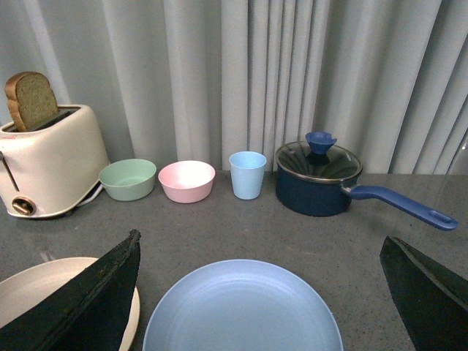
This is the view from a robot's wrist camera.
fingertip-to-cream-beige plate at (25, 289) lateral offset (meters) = left 0.29
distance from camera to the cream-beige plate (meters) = 0.39
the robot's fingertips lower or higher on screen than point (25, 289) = higher
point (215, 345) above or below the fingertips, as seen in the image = below
